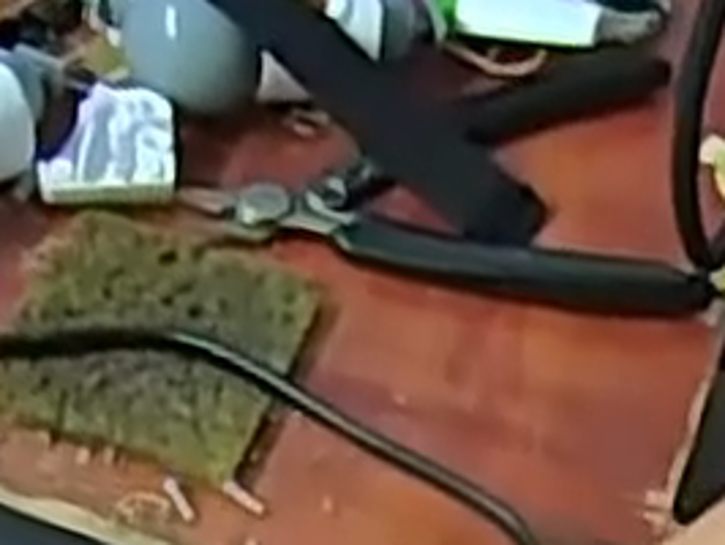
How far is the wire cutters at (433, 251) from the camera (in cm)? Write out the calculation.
Edge pixels: (184, 193), (617, 111)
Actual size: about 10.4 cm
Size in the image = sqrt((617 - 184)^2 + (193 - 111)^2) = 441 px
Focal length: about 2110 px
Distance from the camera = focal length * actual size / size in the image = 2110 * 10.4 / 441 = 49.8 cm
